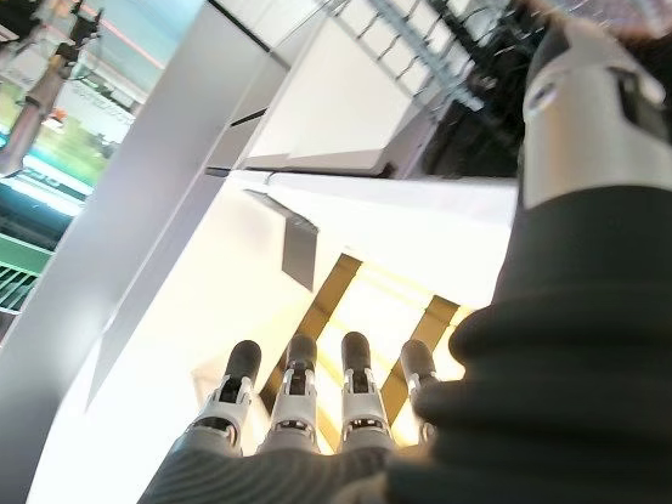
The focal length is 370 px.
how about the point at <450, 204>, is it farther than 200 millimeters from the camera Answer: yep
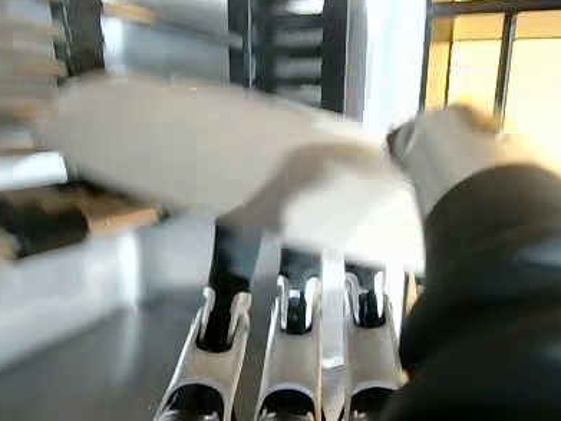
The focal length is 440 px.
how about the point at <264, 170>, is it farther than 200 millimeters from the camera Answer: nope
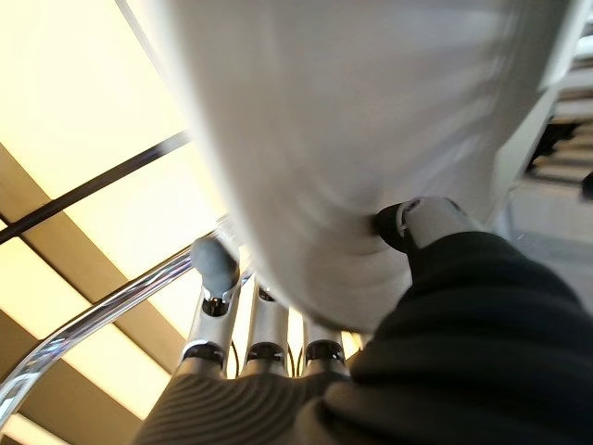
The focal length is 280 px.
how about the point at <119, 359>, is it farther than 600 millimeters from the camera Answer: nope
